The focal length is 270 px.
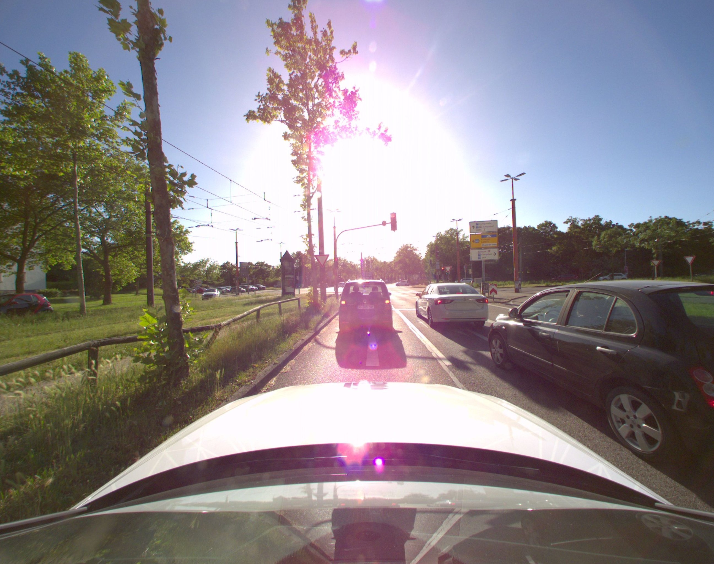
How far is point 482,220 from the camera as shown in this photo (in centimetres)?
2234

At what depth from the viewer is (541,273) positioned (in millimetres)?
63067

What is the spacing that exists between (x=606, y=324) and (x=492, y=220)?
21.0 m

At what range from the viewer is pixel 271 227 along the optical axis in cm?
2209

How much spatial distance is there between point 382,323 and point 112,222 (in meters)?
27.8

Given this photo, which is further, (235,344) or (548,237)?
(548,237)

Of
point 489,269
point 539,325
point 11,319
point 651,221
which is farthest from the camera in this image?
point 489,269

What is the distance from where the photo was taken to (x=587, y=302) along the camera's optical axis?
10.7 ft

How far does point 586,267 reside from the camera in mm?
59428

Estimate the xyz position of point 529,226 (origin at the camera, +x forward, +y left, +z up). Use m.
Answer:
(63.57, -39.82, 12.61)

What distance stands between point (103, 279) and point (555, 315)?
4334cm

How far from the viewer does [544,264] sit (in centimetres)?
6317

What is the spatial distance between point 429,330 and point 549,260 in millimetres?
65052

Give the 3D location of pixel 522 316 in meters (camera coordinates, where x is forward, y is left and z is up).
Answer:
(4.22, -2.54, -0.57)

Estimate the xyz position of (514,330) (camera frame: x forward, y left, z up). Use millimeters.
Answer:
(4167, -2380, -771)

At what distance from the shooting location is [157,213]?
359 centimetres

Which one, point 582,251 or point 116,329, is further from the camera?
point 582,251

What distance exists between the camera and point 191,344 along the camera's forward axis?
398 centimetres

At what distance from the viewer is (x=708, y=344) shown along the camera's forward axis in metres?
2.09

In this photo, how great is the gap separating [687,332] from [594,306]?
0.99 meters

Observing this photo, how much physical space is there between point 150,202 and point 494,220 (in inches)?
912

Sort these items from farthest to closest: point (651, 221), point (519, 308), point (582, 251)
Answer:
point (582, 251)
point (651, 221)
point (519, 308)
